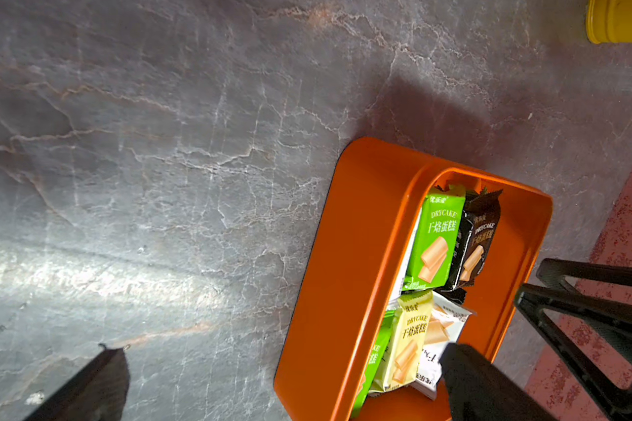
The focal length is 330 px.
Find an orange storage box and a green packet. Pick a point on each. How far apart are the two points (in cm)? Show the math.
Orange storage box: at (383, 179), depth ~ 18.2 cm
Green packet: at (433, 247), depth ~ 23.4 cm
Gap across the image ~ 6.8 cm
Depth gap = 23.4 - 18.2 = 5.2 cm
Straight-line distance = sqrt(gap across the image**2 + depth gap**2) = sqrt(6.8**2 + 5.2**2) = 8.6 cm
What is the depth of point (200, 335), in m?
0.185
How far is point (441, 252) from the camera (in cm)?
24.1
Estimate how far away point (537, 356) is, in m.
0.602
